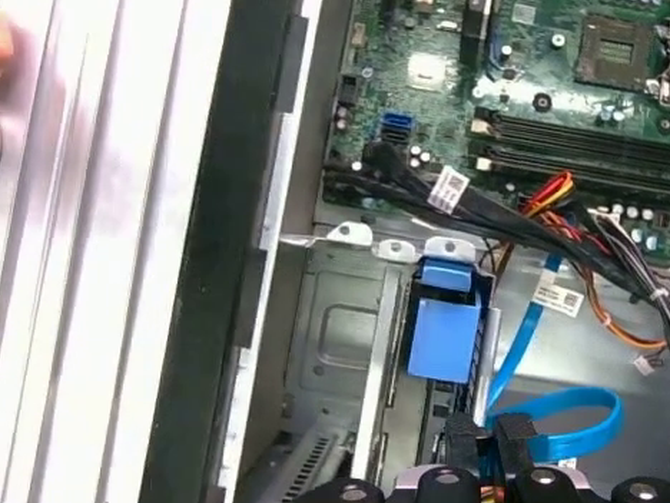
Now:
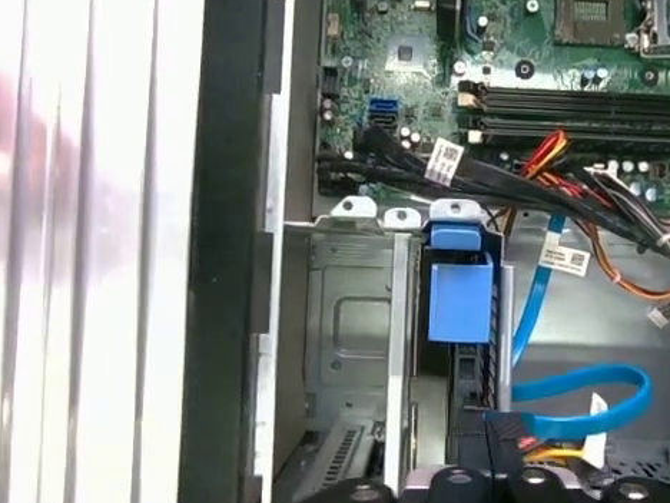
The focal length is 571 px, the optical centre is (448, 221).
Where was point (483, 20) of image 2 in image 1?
[507, 49]
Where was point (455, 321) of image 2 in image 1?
[436, 356]
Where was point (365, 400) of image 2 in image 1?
[342, 409]
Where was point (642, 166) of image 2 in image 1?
[646, 214]
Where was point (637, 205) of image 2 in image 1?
[635, 256]
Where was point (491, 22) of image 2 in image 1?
[515, 51]
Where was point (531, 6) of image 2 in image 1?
[557, 40]
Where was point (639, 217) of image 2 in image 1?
[635, 268]
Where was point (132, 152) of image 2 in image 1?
[145, 134]
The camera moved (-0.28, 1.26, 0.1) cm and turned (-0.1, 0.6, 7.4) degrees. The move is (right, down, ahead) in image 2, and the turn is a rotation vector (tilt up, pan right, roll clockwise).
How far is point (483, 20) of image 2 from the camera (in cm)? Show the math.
Same point in image 1: (507, 49)
Lens distortion: small
Without the rotation = (507, 49) rotated by (0.1, -0.6, -7.4) degrees = (478, 42)
Shift in y = 42 - 20 = 22 px
Pixels from centre = 42 - 221 = -179 px
Depth = (focal length * move down - pixels from centre * move ahead) / shift = (571 * 1.26 - (-179) * 0.1) / 22 = (719.46 - (-17.9)) / 22 = 737.36 / 22 = 33.5 cm
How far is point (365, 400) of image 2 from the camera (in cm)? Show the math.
Same point in image 1: (342, 409)
Lens distortion: small
Without the rotation = (342, 409) rotated by (0.1, -0.6, -7.4) degrees = (361, 421)
Shift in y = 421 - 400 = 21 px
Pixels from centre = 421 - 221 = 200 px
Depth = (focal length * move down - pixels from centre * move ahead) / shift = (571 * 1.26 - 200 * 0.1) / 21 = (719.46 - 20) / 21 = 699.46 / 21 = 33.3 cm
